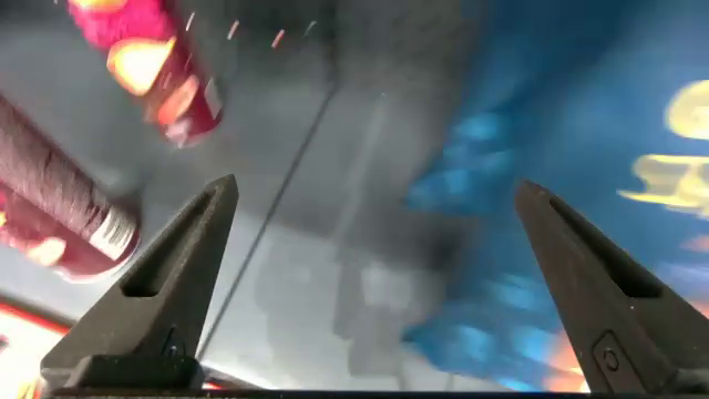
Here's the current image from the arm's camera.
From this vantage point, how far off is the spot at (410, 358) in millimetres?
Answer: 264 millimeters
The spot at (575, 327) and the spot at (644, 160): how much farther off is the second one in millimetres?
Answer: 87 millimeters
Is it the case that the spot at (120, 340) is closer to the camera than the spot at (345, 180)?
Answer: yes
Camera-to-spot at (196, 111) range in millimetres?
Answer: 342 millimeters
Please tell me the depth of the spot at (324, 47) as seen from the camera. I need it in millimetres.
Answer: 368 millimeters
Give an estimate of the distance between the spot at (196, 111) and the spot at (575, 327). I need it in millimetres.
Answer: 345 millimeters
